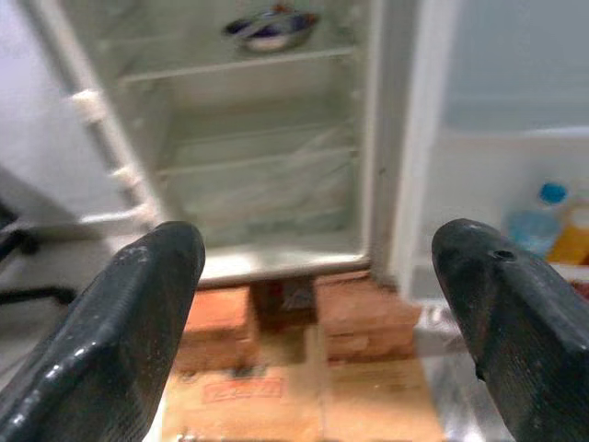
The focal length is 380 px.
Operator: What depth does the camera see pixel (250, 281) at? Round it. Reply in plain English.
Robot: Depth: 33 in.
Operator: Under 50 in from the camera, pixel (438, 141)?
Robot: Yep.
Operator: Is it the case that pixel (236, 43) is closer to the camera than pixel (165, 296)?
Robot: Nope.
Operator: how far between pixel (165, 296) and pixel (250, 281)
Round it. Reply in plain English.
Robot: approx 31 in
